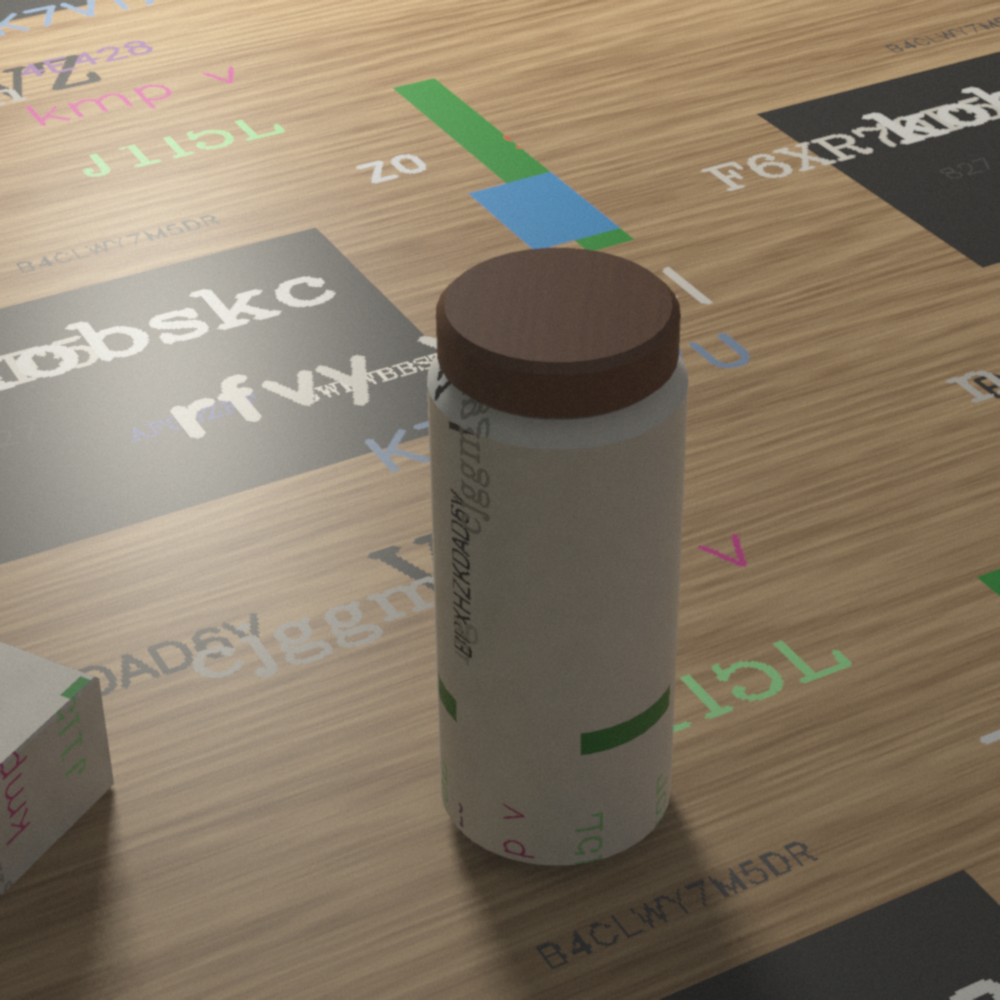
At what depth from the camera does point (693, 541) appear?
2.311 feet

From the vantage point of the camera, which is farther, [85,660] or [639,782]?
[85,660]

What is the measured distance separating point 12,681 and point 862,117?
1.619ft

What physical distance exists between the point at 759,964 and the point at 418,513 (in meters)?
0.211

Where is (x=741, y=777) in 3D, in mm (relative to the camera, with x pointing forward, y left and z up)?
(616, -65, -75)

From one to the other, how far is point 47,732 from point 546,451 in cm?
15.9

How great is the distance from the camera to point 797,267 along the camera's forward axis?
0.844 m

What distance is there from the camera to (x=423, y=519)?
715 millimetres

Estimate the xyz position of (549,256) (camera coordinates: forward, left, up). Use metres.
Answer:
(0.539, -0.012, 0.057)

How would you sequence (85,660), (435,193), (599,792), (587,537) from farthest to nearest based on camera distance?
(435,193) > (85,660) > (599,792) > (587,537)

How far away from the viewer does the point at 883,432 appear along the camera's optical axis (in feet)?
2.471

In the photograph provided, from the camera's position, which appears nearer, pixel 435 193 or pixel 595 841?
pixel 595 841

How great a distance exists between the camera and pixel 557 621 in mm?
536

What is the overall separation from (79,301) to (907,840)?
38.3 centimetres

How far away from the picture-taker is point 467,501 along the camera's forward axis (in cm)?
52.7

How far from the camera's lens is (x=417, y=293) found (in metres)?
0.831

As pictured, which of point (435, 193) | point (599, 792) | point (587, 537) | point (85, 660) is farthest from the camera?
point (435, 193)

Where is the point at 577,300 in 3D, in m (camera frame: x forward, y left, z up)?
(0.522, -0.018, 0.045)

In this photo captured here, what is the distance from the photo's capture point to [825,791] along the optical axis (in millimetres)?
611

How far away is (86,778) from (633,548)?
0.169m

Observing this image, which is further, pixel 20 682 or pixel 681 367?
pixel 20 682

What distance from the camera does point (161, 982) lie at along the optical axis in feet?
1.829
